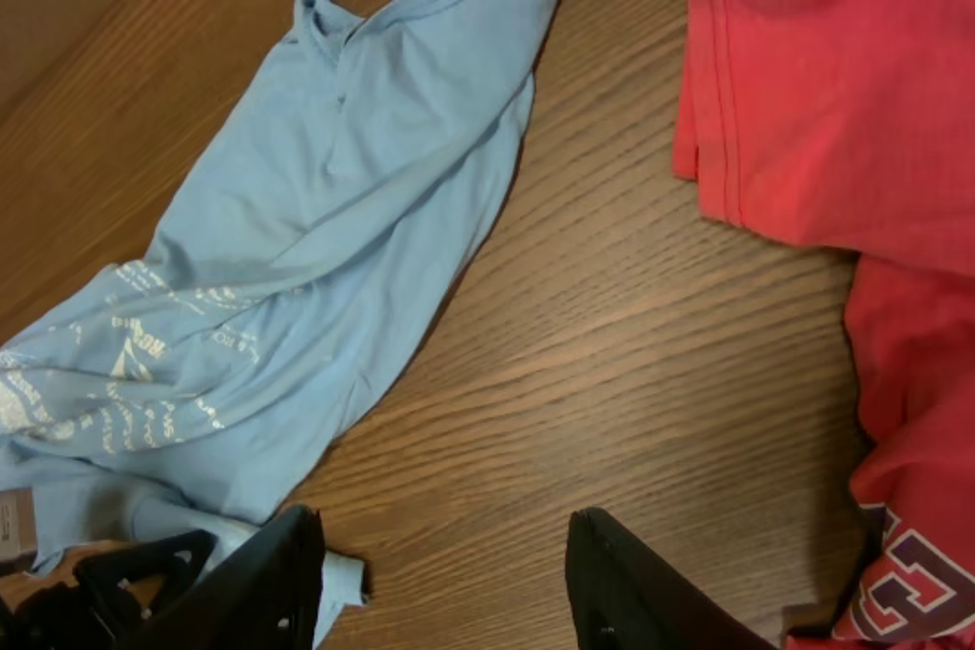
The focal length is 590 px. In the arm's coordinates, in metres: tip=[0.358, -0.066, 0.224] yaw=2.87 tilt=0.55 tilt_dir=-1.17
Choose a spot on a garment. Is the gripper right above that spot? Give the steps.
Garment: pixel (165, 403)
Spot straight below the gripper: (602, 386)
Error right in the image ≈ -0.292 m
Error up in the image ≈ -0.024 m
Image right, in the arm's axes = (cos(yaw), sin(yaw)) = (cos(2.87), sin(2.87)) = (-0.963, 0.268)
Image up, in the arm's axes = (-sin(yaw), cos(yaw)) = (-0.268, -0.963)
Move = error right × image right + error up × image up = -0.292 × (-0.963, 0.268) + (-0.024) × (-0.268, -0.963) = (0.288, -0.055) m
Goal = tip + move = (0.358, -0.066) + (0.288, -0.055) = (0.646, -0.121) m
Length of the move = √(0.288² + (-0.055)²) = 0.293 m
Lined up (within 0.02 m)? 0.293 ≥ 0.02, so no
